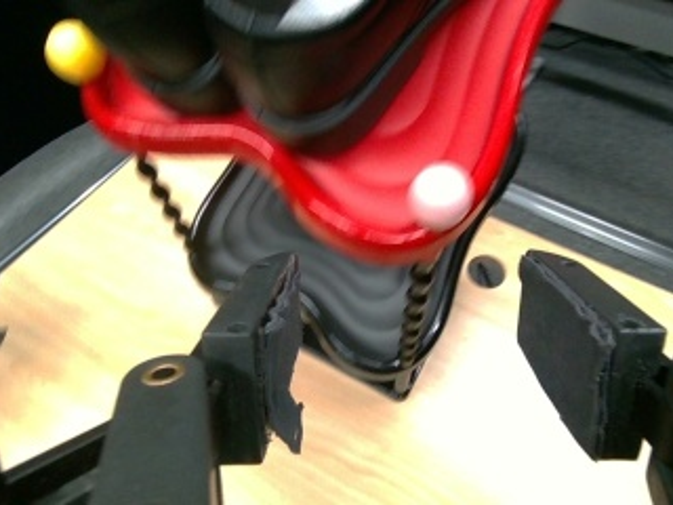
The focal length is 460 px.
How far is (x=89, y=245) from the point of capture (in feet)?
2.126

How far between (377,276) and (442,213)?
0.257 metres

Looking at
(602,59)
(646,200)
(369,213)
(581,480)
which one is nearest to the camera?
(369,213)

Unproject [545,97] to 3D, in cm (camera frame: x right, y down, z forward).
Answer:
(75.3, -55.7, 158.4)

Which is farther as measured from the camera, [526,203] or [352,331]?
[526,203]

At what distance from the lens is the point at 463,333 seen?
533 mm

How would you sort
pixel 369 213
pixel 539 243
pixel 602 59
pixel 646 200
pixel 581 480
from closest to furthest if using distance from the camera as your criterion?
pixel 369 213 → pixel 581 480 → pixel 539 243 → pixel 646 200 → pixel 602 59

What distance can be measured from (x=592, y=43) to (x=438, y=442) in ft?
6.058

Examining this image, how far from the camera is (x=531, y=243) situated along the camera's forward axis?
58.6 cm

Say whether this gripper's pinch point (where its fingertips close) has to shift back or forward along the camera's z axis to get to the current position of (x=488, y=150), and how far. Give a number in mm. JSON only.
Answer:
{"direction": "forward", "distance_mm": 123}

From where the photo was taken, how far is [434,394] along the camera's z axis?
500 mm

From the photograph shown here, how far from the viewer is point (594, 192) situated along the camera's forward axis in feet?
4.489

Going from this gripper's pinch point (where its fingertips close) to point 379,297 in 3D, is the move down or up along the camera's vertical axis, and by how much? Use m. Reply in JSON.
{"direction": "down", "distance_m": 0.040}

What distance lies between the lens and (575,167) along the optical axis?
1.422 m

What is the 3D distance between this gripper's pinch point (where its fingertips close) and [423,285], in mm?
221

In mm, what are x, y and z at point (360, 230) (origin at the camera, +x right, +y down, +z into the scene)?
(13, -12, 241)

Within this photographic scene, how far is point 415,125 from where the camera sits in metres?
0.258

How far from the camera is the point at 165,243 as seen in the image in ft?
2.097

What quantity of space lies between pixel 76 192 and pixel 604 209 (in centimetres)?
168.2

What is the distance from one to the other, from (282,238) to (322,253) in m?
0.048

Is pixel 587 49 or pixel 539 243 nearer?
pixel 539 243

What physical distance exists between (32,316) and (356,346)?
428 mm

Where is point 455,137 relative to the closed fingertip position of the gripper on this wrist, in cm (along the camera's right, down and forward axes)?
(4.7, -6.9, 13.5)

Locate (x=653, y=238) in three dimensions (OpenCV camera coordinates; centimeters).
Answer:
(92.9, -4.0, 126.4)

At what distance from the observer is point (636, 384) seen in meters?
0.065

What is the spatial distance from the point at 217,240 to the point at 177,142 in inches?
9.07

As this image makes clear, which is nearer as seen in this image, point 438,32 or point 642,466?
point 438,32
